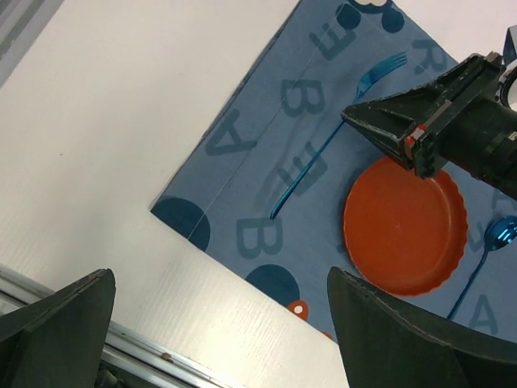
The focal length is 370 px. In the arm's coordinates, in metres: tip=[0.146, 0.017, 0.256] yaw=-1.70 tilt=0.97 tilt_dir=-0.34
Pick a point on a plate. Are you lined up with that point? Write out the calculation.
Plate: at (406, 225)
Spot straight below the gripper: (153, 262)
Offset right in the image ≈ 0.314 m
Offset up in the image ≈ 0.045 m
Image right, in the arm's axes = (cos(yaw), sin(yaw)) = (cos(-1.70), sin(-1.70)) = (-0.129, -0.992)
Image up, in the arm's axes = (-sin(yaw), cos(yaw)) = (0.992, -0.129)
Move = offset right × image right + offset up × image up = 0.314 × (-0.129, -0.992) + 0.045 × (0.992, -0.129) = (0.004, -0.317) m
New position = tip + move = (0.146, 0.017) + (0.004, -0.317) = (0.150, -0.300) m
Distance to move = √(0.004² + (-0.317)²) = 0.317 m
Lined up (within 0.02 m)? 0.317 ≥ 0.02, so no
